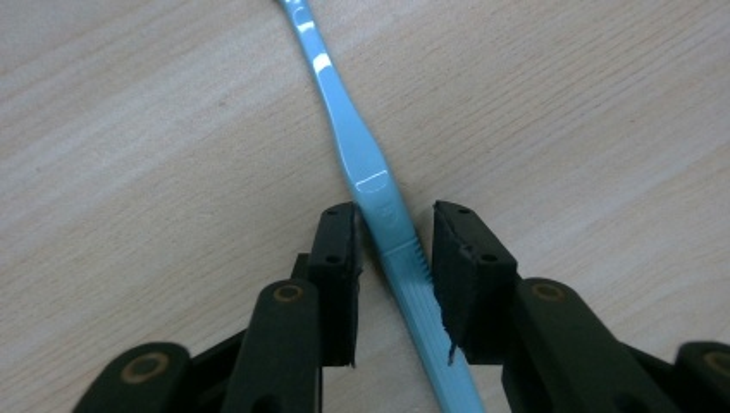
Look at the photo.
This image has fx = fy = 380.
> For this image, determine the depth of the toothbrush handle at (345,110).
10.3 cm
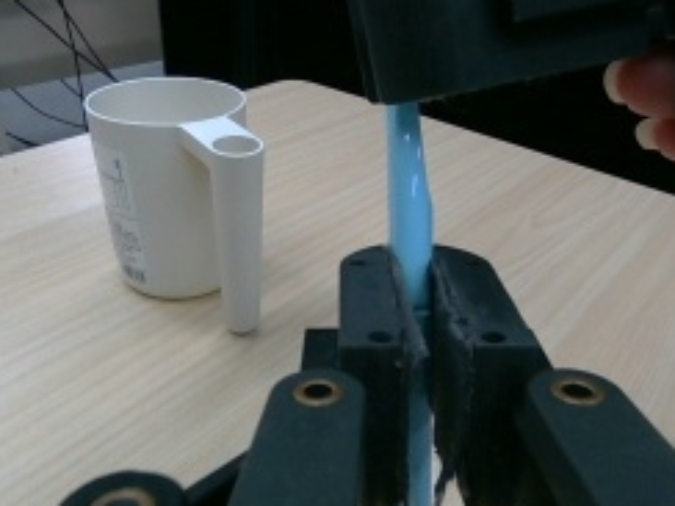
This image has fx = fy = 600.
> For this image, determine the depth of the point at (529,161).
50.3 cm
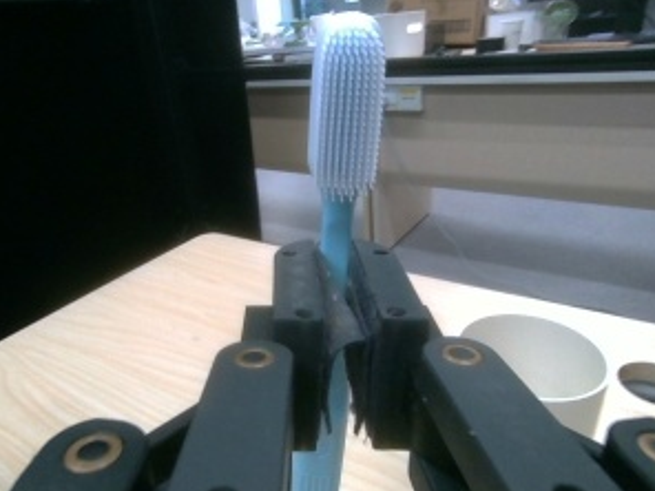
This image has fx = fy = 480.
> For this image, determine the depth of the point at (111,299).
53.4 cm
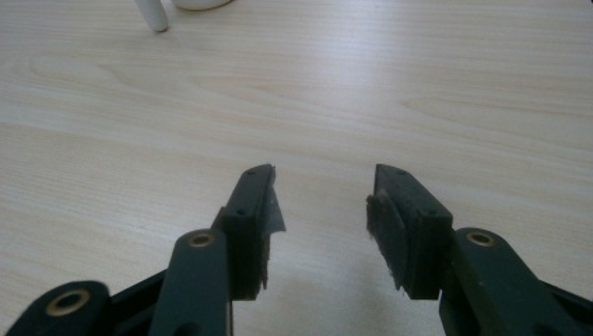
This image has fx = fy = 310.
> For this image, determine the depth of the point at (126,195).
16.5 cm
